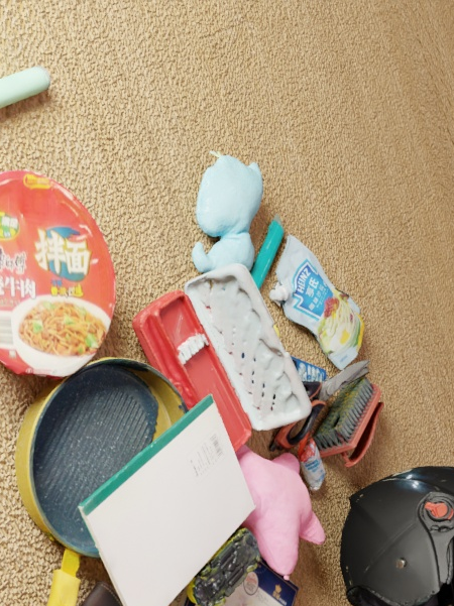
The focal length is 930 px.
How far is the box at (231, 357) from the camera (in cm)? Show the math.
Opposite edges: (194, 277), (271, 430)
Actual size across the view ≈ 19.2 cm
Apparent size = √((271 - 194)² + (430 - 277)²) = 171 px
Distance = focal length × actual size / apparent size = 930 × 19.2 / 171 = 104.4 cm
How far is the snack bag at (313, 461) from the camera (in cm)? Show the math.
Opposite edges: (301, 441), (320, 489)
Actual size across the view ≈ 6.8 cm
Apparent size = √((320 - 301)² + (489 - 441)²) = 52 px
Distance = focal length × actual size / apparent size = 930 × 6.8 / 52 = 121.6 cm
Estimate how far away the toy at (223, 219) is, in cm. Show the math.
Opposite edges: (228, 155), (213, 270)
Actual size across the view ≈ 14.2 cm
Apparent size = √((228 - 213)² + (270 - 155)²) = 116 px
Distance = focal length × actual size / apparent size = 930 × 14.2 / 116 = 113.8 cm
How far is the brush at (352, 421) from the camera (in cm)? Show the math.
Opposite edges: (364, 376), (323, 458)
Actual size across the view ≈ 12.8 cm
Apparent size = √((364 - 323)² + (458 - 376)²) = 92 px
Distance = focal length × actual size / apparent size = 930 × 12.8 / 92 = 129.4 cm
